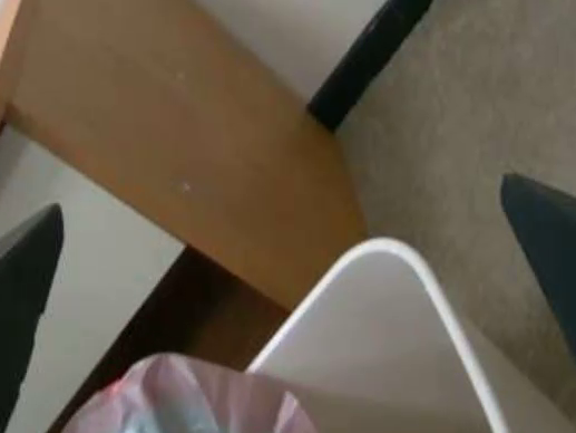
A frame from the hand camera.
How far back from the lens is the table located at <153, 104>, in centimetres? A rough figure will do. 45 cm.
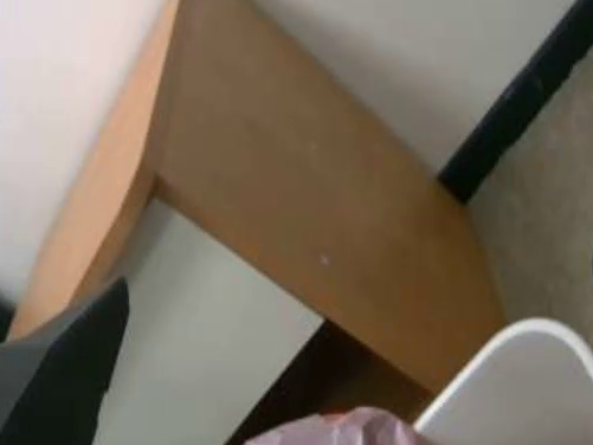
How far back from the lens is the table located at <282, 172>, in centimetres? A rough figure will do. 48 cm.
